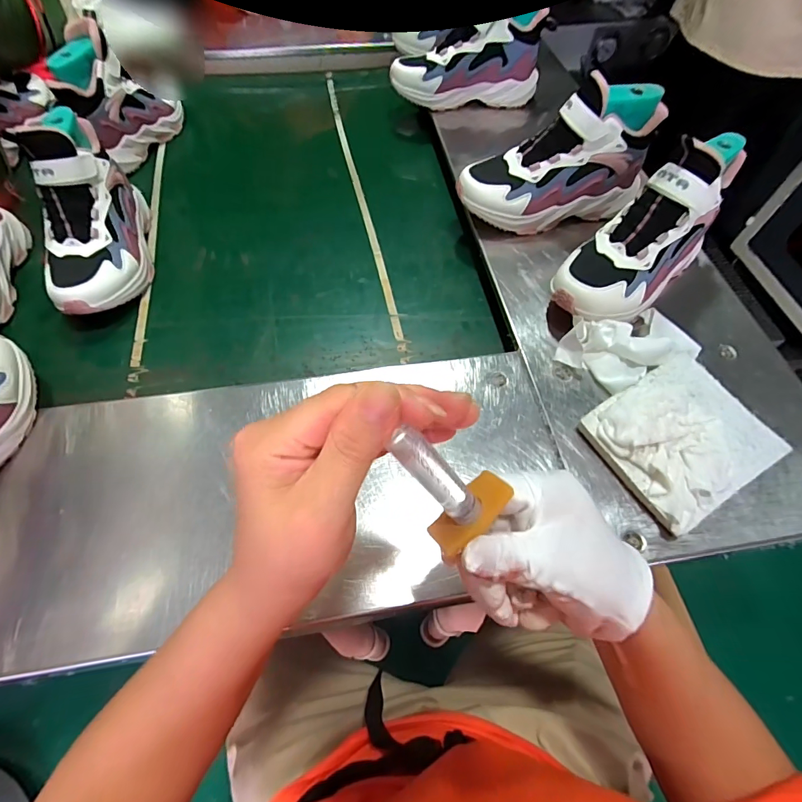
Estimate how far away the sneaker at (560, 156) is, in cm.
52.6
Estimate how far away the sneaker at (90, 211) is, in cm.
50.2
